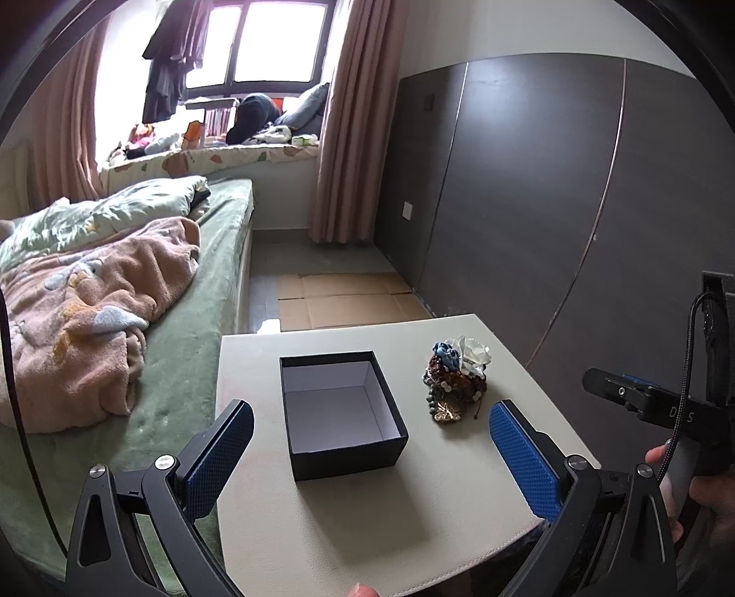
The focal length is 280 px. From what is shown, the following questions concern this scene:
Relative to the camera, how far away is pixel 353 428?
0.961ft

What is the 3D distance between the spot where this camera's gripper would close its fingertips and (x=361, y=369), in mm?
196

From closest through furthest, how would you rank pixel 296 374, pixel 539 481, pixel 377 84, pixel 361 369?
1. pixel 539 481
2. pixel 296 374
3. pixel 361 369
4. pixel 377 84

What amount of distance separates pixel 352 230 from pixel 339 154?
1.694ft

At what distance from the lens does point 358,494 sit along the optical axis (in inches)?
9.11

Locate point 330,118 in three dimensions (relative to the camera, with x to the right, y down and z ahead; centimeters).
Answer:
(-21.4, -110.6, 125.9)

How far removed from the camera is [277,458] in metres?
0.25

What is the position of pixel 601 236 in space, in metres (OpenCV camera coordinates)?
(0.573, -0.206, 0.504)

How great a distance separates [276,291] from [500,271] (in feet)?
3.25

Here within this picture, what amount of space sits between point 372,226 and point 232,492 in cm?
183.8

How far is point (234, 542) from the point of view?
16.5cm

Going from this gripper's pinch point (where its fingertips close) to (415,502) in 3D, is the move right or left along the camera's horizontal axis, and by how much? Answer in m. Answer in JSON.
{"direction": "right", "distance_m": 0.044}

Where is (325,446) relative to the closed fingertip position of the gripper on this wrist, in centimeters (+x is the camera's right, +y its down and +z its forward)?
(-4.5, 9.6, 13.8)

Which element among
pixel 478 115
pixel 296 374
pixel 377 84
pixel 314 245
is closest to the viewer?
pixel 296 374

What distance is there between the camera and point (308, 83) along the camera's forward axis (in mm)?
1823

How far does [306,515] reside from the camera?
20.5 cm

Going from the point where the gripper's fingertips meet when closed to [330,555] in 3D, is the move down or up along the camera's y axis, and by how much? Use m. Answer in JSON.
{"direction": "down", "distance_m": 0.165}

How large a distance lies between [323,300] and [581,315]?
1.06 meters

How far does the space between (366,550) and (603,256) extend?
750mm

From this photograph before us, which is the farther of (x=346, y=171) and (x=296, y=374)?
(x=346, y=171)

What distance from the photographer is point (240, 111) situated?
54.88 inches

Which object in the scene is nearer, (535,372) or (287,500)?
(287,500)

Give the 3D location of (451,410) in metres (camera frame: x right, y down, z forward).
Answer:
(0.099, 0.110, 0.320)

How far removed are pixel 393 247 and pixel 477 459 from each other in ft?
4.92

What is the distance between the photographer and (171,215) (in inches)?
24.35

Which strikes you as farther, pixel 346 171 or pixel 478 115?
pixel 346 171

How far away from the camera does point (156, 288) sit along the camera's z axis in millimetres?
381
